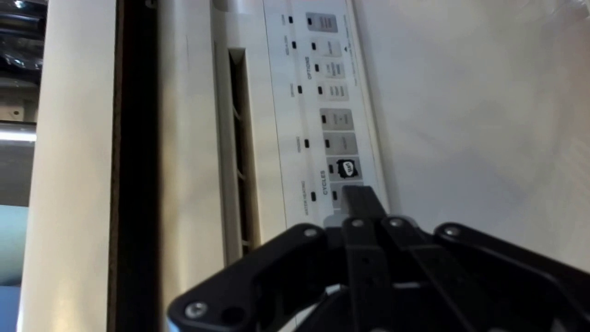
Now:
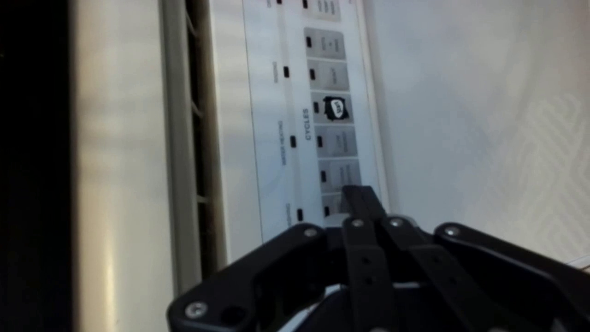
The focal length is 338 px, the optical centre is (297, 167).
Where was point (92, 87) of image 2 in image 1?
[175, 166]
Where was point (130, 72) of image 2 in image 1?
[198, 154]
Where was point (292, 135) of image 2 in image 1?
[312, 191]
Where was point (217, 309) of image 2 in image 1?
on the gripper
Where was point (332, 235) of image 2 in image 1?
on the gripper
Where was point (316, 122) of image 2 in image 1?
[331, 180]
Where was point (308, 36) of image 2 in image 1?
[323, 114]
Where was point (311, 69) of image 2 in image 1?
[326, 139]
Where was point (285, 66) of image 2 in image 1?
[305, 139]
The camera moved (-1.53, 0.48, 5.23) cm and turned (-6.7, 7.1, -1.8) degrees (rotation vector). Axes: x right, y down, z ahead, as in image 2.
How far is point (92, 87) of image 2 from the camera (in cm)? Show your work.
Match in image 1: (175, 166)
Lens distortion: small
Without the rotation = (175, 166) rotated by (6.7, -7.1, 1.8) degrees = (125, 120)
Disparity in x = 125 − 92 = 33 px
Pixels from centre = 125 − 297 = -172 px
Depth = (focal length × move right − pixels from centre × move ahead) / disparity = (338 × (-1.53) − (-172) × 5.23) / 33 = (-517.14 − (-899.56)) / 33 = 382.42 / 33 = 11.6 cm
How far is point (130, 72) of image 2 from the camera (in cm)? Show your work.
Match in image 1: (198, 154)
Lens distortion: small
Without the rotation = (198, 154) rotated by (6.7, -7.1, 1.8) degrees = (150, 108)
Disparity in y = 108 − 72 = 36 px
Pixels from centre = 108 − 167 = -59 px
Depth = (focal length × move down − pixels from centre × move ahead) / disparity = (338 × 0.48 − (-59) × 5.23) / 36 = (162.24 − (-308.57)) / 36 = 470.81 / 36 = 13.1 cm
